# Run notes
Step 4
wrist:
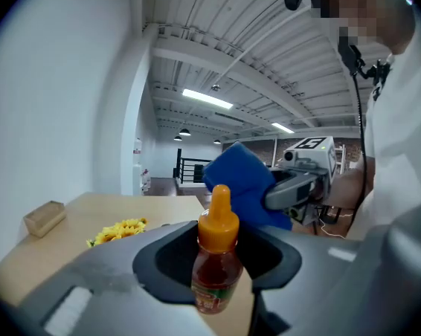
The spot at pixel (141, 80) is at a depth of 1.12 meters.
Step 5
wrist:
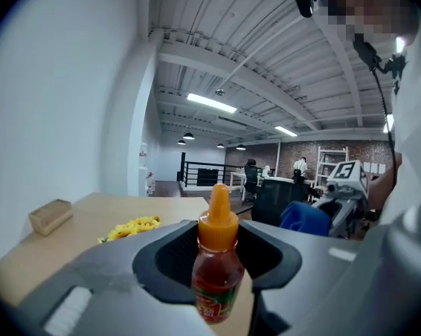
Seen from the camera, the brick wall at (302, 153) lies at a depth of 3.80 meters.
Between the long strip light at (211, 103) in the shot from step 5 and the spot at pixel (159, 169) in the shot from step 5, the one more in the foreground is the long strip light at (211, 103) in the shot from step 5.
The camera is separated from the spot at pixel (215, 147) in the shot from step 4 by 5.24 meters.
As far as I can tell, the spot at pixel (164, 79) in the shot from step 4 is 2.31 meters from the camera.
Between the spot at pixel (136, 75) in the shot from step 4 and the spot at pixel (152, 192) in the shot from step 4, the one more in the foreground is the spot at pixel (136, 75) in the shot from step 4.
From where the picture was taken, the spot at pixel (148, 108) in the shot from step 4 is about 2.86 meters away.
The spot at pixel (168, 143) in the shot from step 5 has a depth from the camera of 4.66 meters.
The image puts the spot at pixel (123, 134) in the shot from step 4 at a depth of 0.99 meters.
